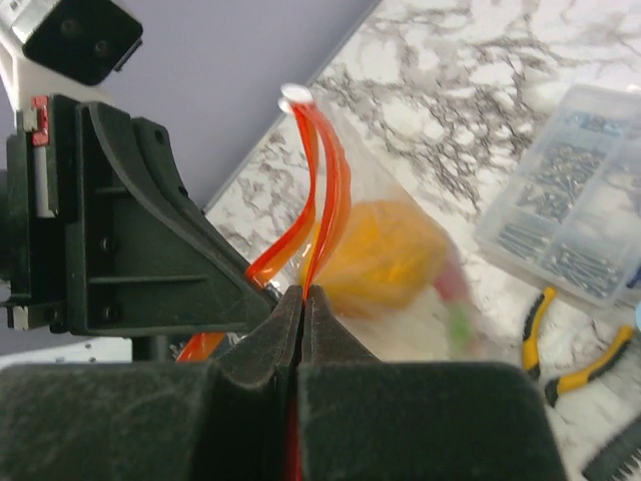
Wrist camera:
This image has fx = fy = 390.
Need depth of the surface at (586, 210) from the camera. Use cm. Around 39.6 cm.
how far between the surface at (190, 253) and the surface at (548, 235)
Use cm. ~36.8 cm
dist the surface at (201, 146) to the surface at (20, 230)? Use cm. Looks like 53.0 cm.
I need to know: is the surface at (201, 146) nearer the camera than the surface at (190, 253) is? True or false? false
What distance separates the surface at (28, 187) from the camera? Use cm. Somewhere near 15.5 cm.
